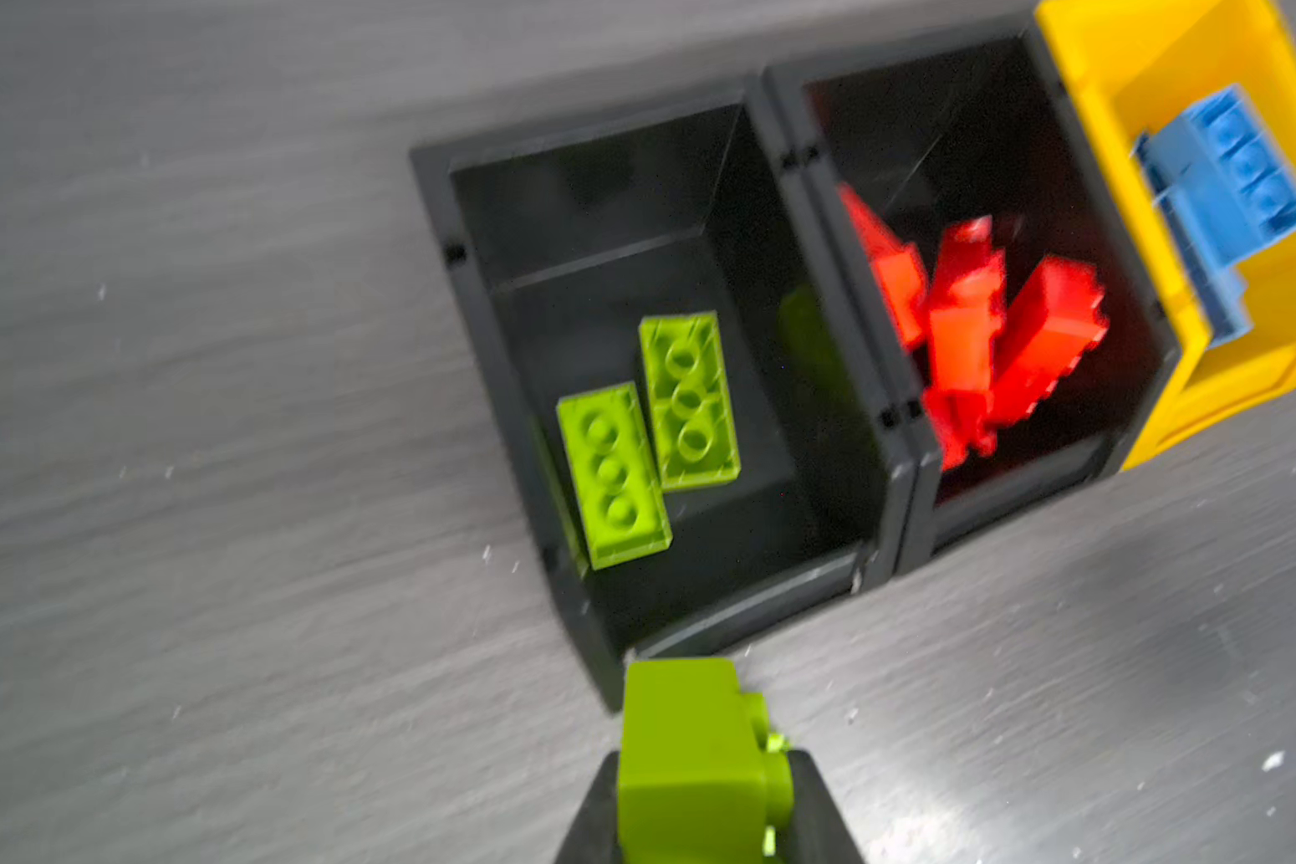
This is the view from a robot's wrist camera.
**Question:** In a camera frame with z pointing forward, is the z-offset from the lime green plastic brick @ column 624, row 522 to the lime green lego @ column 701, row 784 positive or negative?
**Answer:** negative

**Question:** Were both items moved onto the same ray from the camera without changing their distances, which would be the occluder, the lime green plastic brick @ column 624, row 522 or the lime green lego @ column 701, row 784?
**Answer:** the lime green lego

